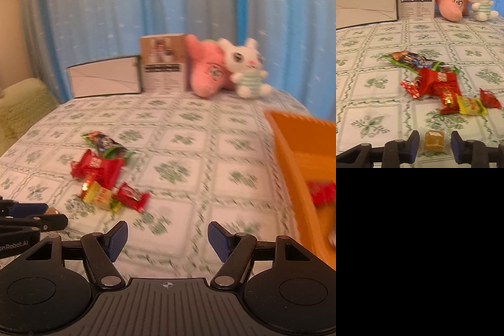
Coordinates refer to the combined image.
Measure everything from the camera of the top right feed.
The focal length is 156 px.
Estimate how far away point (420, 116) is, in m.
0.203
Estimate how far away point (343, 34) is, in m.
0.403
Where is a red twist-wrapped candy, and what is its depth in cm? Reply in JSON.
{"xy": [489, 99], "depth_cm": 20.8}
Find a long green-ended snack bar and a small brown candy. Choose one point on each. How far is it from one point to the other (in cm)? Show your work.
Long green-ended snack bar: at (417, 62), depth ~ 26.6 cm
Small brown candy: at (434, 139), depth ~ 15.7 cm
Offset across the image ~ 11.0 cm
Depth offset = 26.6 - 15.7 = 10.9 cm
Total distance = sqrt(offset across the image**2 + depth offset**2) = sqrt(11.0**2 + 10.9**2) = 15.5 cm
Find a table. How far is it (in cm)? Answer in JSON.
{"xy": [342, 94], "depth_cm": 22.2}
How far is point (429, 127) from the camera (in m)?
0.190
